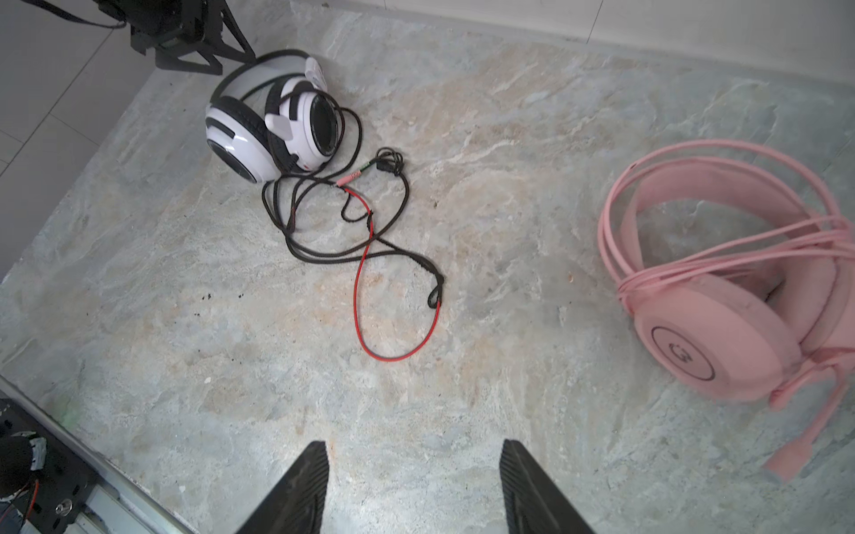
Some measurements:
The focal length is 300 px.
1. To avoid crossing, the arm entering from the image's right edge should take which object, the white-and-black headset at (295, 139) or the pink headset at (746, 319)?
the pink headset
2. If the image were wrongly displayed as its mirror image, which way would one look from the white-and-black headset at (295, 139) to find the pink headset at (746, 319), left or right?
left
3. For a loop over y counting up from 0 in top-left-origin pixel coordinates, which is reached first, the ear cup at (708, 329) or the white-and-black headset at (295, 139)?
the white-and-black headset
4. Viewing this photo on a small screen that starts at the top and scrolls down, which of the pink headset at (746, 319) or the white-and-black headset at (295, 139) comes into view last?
the pink headset
